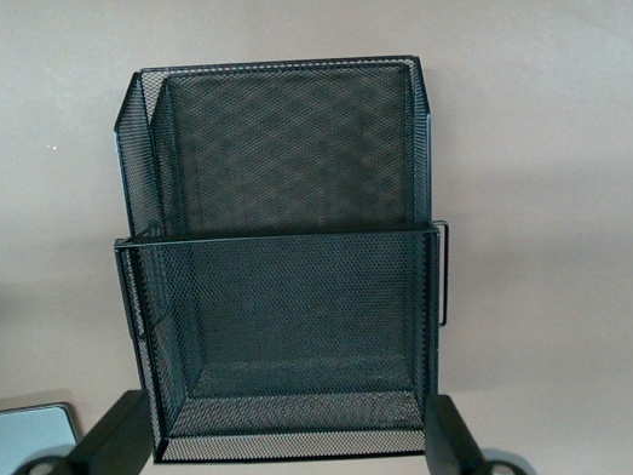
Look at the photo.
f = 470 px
Quick one: depth of pixel (579,230)?
Answer: 499 millimeters.
Quick one: depth of pixel (114,50)?
Answer: 466 millimeters.
Quick one: depth of pixel (493,219)?
Answer: 499 millimeters.
Quick one: depth of pixel (524,287)?
Answer: 517 millimeters.
